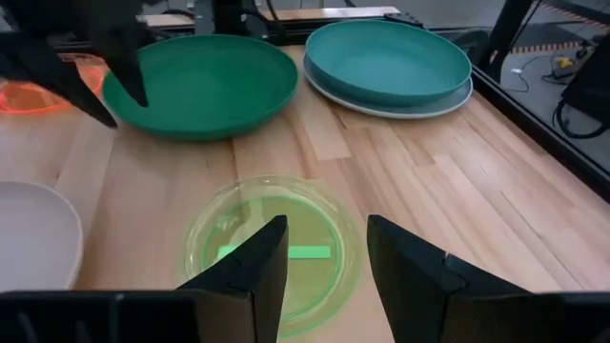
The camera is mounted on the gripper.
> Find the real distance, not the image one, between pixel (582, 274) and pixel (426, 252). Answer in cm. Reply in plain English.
The distance separating pixel (582, 274) and pixel (426, 252) is roughly 30.0 centimeters.
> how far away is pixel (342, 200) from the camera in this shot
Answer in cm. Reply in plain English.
From where the picture was taken, pixel (342, 200) is about 31.4 centimeters away.
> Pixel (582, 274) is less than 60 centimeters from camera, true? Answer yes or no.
Yes
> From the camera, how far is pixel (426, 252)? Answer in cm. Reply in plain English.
Along the camera's viewing axis, pixel (426, 252) is 7.6 centimeters out.
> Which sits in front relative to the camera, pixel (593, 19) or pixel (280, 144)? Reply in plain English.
In this photo, of pixel (593, 19) and pixel (280, 144), the one closer to the camera is pixel (280, 144).
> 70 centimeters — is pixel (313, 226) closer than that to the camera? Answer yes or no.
Yes
